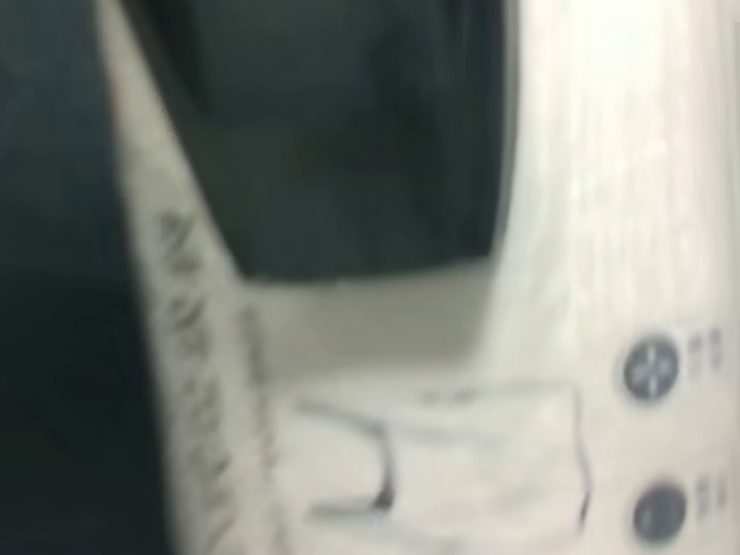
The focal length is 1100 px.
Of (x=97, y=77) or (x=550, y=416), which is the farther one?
(x=97, y=77)

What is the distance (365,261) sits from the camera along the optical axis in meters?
0.09

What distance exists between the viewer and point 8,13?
0.39 m

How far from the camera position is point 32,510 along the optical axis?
35.2 cm

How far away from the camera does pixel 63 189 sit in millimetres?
375

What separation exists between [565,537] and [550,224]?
0.03 m

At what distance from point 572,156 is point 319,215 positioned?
2.1cm

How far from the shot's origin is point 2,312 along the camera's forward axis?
0.36 meters

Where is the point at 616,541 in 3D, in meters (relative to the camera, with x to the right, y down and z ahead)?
(0.021, 0.023, 0.097)

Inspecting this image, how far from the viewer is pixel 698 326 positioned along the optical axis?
3.79 inches

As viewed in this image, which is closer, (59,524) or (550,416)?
(550,416)

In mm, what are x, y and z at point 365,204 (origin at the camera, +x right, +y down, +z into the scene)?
(0, -6, 91)

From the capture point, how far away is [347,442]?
0.10 m

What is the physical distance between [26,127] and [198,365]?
29.9cm

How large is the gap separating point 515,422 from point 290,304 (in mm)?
22

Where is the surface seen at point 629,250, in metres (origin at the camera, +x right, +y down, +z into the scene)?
(0.022, -0.002, 0.093)

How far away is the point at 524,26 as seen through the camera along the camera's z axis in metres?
0.09

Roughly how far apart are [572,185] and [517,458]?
0.02 m

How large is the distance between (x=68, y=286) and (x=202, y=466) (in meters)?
0.28

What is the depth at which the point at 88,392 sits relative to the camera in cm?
36.1
